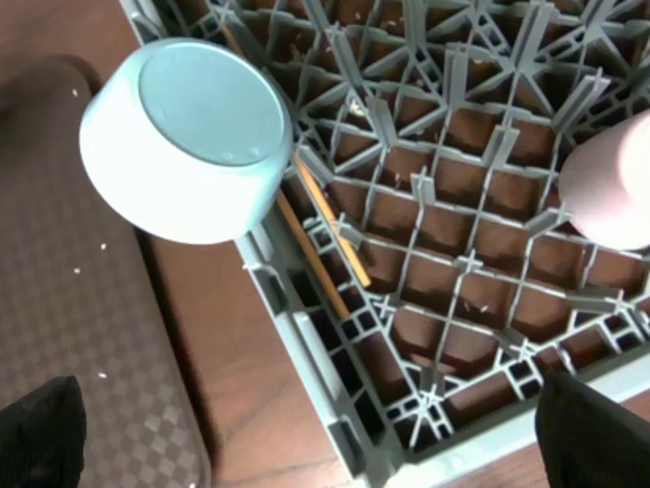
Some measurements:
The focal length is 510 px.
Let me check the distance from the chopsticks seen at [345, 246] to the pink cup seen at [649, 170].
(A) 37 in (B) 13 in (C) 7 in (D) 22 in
C
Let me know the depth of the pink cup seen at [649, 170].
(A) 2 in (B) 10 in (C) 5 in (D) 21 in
B
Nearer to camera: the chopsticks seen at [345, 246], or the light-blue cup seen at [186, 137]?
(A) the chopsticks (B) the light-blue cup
B
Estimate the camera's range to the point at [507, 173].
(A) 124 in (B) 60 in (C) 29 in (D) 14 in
D
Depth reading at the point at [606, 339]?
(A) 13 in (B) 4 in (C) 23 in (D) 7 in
A
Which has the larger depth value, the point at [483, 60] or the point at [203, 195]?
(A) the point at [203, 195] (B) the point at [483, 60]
B
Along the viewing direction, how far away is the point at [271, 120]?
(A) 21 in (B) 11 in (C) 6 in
B
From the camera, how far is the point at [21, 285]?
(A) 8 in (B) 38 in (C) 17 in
C
